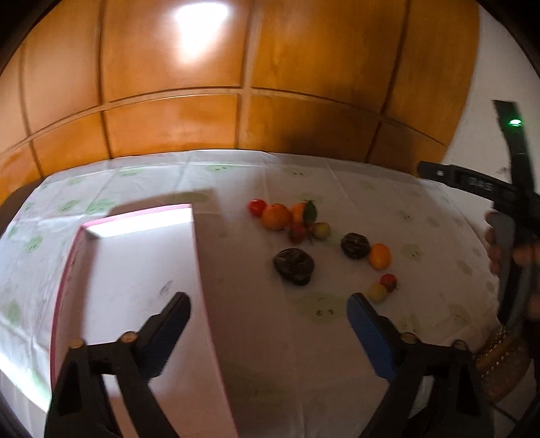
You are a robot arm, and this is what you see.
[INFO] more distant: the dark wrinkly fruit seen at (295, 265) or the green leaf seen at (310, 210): the green leaf
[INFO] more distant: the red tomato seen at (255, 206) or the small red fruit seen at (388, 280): the red tomato
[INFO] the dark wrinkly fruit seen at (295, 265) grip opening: 4.5 cm
